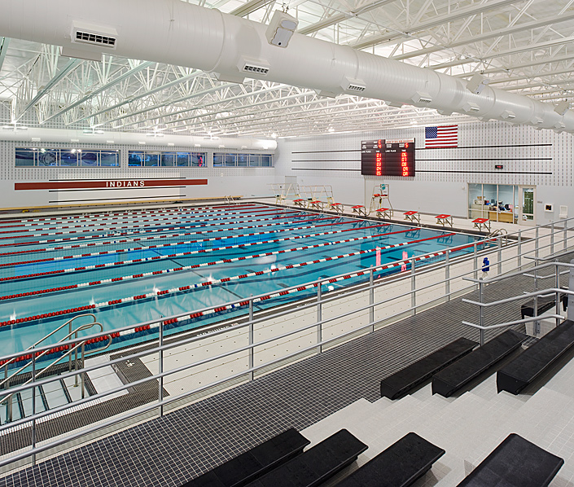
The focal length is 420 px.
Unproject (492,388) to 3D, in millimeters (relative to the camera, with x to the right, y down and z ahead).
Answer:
(1794, 1264, 3680)

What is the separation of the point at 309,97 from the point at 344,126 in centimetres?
523

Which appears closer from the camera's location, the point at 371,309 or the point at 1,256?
the point at 371,309

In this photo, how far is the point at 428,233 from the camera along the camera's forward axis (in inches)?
680

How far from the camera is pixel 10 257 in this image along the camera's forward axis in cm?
1279

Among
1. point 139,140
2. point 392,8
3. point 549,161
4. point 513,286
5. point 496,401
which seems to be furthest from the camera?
point 139,140

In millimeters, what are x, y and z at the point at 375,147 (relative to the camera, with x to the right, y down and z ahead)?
(5143, -5544, 24391)

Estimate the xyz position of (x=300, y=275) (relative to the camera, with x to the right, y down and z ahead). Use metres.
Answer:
(0.35, 0.86, 11.31)

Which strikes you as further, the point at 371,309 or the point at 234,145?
the point at 234,145

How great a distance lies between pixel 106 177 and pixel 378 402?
2568 centimetres

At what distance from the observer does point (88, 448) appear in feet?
9.73

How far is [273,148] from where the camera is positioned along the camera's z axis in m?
31.9

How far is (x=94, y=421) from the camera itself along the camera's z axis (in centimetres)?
381

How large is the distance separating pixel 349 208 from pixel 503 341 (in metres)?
22.0

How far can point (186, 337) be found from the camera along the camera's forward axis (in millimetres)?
6660

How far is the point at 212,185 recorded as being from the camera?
98.8 ft

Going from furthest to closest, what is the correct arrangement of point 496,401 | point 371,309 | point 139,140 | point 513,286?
1. point 139,140
2. point 513,286
3. point 371,309
4. point 496,401

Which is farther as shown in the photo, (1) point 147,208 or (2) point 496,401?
(1) point 147,208

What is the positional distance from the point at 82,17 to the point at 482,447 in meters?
4.82

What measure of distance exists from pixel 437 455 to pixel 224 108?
51.4 feet

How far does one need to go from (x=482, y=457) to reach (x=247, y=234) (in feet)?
49.3

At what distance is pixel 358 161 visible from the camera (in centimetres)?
2622

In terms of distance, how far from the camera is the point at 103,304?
8.83m
